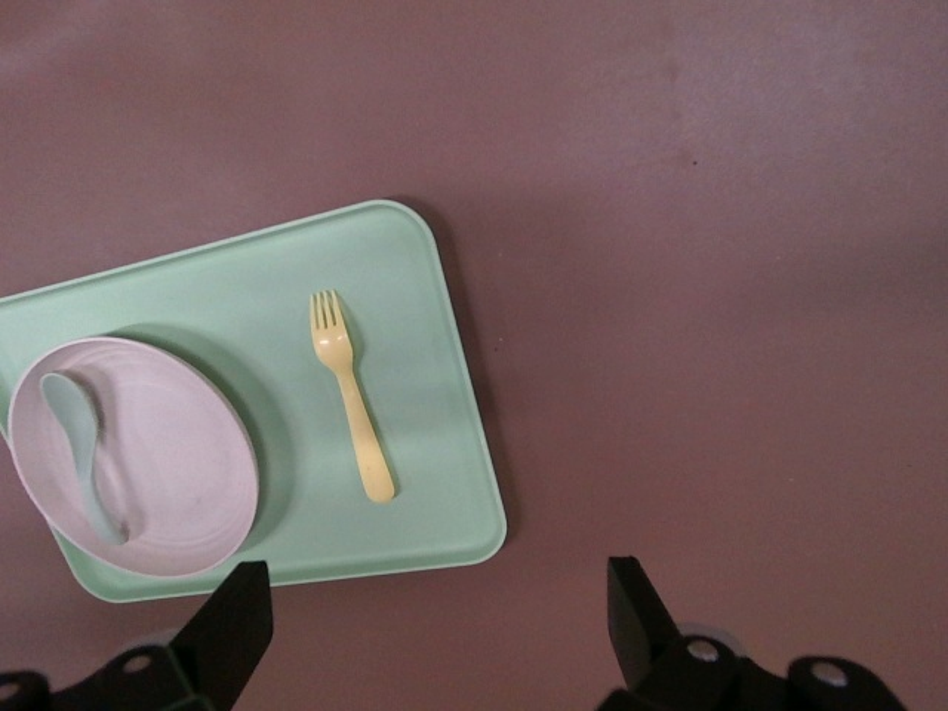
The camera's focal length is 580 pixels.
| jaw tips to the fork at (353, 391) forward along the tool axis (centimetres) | 23.9 |
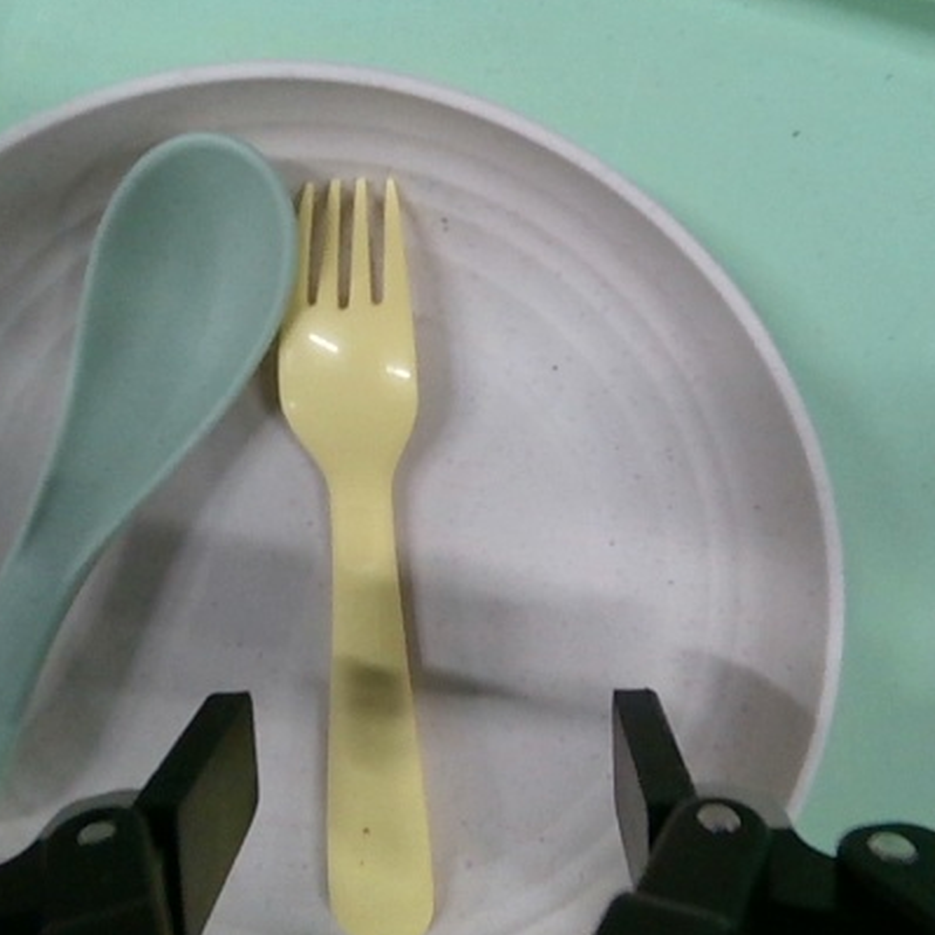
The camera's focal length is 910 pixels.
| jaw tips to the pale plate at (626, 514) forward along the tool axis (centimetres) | 2.7 |
